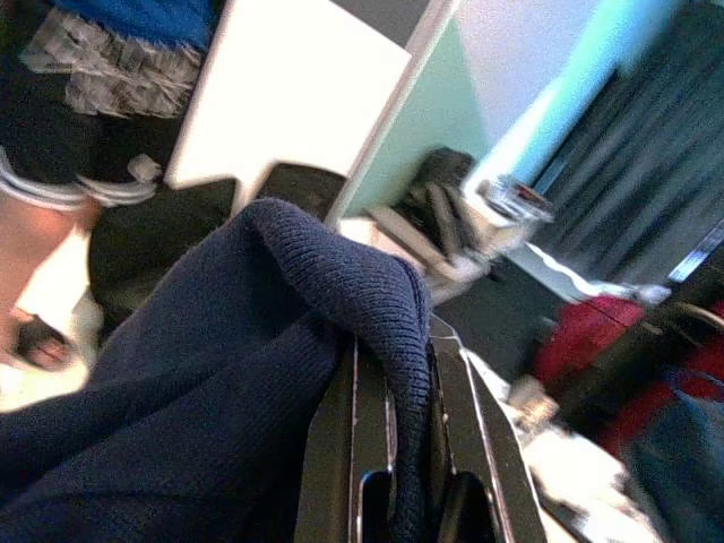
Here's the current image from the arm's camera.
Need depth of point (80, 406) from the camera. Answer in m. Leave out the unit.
0.096
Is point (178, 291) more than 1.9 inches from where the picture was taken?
yep
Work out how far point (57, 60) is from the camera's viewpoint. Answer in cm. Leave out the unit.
66.7
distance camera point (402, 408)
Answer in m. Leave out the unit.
0.073
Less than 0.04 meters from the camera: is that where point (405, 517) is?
nope
